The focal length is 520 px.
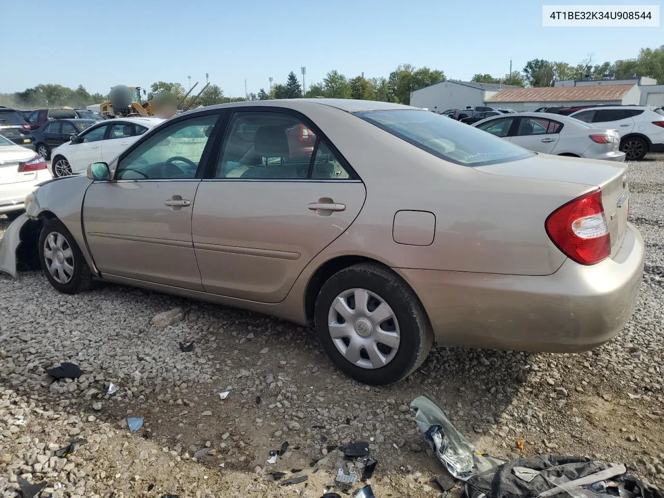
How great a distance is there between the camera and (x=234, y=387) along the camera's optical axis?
10.6 feet

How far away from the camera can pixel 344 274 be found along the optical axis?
3.00m

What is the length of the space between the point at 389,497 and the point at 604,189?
1.82m

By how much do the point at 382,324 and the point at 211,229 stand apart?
135cm

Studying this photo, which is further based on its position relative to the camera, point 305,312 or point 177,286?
point 177,286

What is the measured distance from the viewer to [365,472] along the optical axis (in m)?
2.49

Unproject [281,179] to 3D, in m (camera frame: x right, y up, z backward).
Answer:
(-0.32, 0.44, -3.29)

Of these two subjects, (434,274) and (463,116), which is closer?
(434,274)

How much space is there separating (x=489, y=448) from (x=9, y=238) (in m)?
4.97

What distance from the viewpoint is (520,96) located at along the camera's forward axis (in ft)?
206

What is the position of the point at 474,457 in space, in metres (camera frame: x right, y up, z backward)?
(0.69, -1.01, -2.51)

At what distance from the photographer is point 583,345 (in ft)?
8.39

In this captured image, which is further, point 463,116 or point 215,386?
point 463,116

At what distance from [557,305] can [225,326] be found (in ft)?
8.16

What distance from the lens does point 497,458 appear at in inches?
99.5

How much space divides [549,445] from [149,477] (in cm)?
197

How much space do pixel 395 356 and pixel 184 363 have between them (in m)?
1.48

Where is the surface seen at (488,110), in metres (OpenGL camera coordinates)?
(11.59, 10.28, -38.50)

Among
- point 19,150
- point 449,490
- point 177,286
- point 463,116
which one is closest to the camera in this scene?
point 449,490

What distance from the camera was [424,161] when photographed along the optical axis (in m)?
2.83

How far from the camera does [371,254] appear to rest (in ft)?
9.39

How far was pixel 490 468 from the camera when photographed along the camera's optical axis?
243 centimetres

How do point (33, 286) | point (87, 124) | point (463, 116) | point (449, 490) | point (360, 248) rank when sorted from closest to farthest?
1. point (449, 490)
2. point (360, 248)
3. point (33, 286)
4. point (87, 124)
5. point (463, 116)
